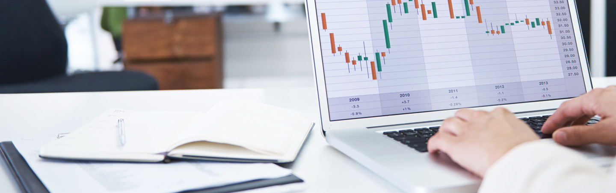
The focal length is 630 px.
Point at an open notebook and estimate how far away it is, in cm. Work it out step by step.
Pixel: (190, 134)
Opposite edges: (42, 149), (313, 125)
Apparent span = √((313 − 42)² + (149 − 125)²) = 272 px
Real span ≈ 31.6 cm
Depth = focal length × real span / apparent span = 630 × 31.6 / 272 = 73.2 cm
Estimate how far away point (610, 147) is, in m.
0.707
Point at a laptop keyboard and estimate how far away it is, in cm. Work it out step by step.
Pixel: (425, 134)
Opposite edges: (383, 134), (597, 119)
Apparent span = √((597 − 383)² + (134 − 119)²) = 215 px
Real span ≈ 26.2 cm
Depth = focal length × real span / apparent span = 630 × 26.2 / 215 = 76.8 cm
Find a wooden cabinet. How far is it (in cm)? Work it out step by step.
Pixel: (177, 50)
Opposite edges: (122, 40), (221, 58)
Apparent span = √((221 − 122)² + (58 − 40)²) = 101 px
Real span ≈ 49.4 cm
Depth = focal length × real span / apparent span = 630 × 49.4 / 101 = 308.1 cm
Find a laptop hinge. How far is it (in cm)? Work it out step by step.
Pixel: (442, 120)
Opposite edges: (366, 127), (554, 109)
Apparent span = √((554 − 366)² + (127 − 109)²) = 189 px
Real span ≈ 24.9 cm
Depth = focal length × real span / apparent span = 630 × 24.9 / 189 = 83.0 cm
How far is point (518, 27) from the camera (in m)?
0.901
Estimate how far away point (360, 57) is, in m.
0.820
